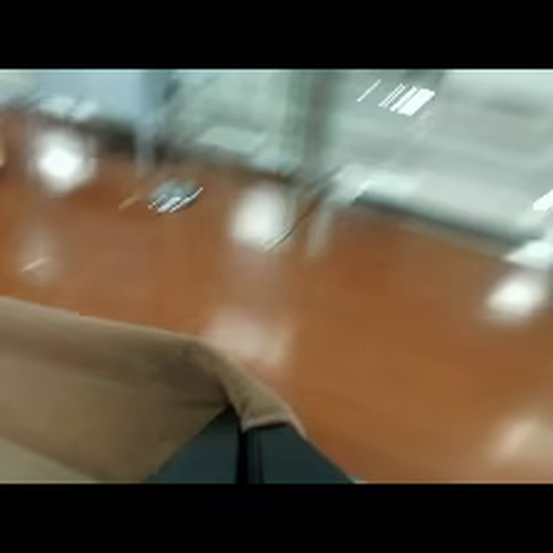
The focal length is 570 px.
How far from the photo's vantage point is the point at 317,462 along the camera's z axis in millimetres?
143
